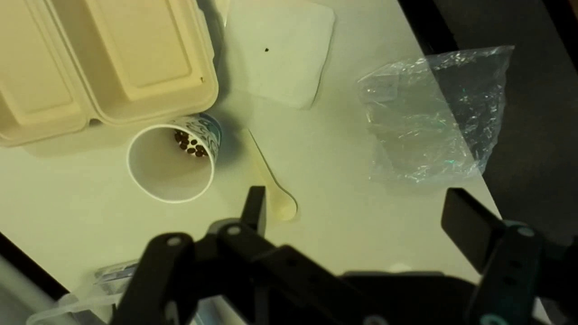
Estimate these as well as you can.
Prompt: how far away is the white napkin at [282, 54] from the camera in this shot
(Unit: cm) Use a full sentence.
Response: The range from the camera to the white napkin at [282, 54] is 39.9 cm.

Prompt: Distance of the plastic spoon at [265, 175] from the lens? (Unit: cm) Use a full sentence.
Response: From the lens, the plastic spoon at [265, 175] is about 45.8 cm away.

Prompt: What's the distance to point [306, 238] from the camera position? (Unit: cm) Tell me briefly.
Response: The depth at point [306, 238] is 50.0 cm.

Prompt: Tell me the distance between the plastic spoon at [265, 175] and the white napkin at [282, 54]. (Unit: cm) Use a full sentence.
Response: The estimated distance from the white napkin at [282, 54] to the plastic spoon at [265, 175] is 16.2 cm.

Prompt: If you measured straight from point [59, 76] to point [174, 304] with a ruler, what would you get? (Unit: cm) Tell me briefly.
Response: The estimated distance from point [174, 304] to point [59, 76] is 43.8 cm.

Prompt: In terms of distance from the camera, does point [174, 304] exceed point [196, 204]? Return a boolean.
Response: false

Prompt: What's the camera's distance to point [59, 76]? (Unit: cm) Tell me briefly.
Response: Point [59, 76] sits 41.0 cm from the camera.

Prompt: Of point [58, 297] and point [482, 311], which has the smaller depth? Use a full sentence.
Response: Comparing how far point [58, 297] and point [482, 311] are from the camera, the nearer is point [482, 311].

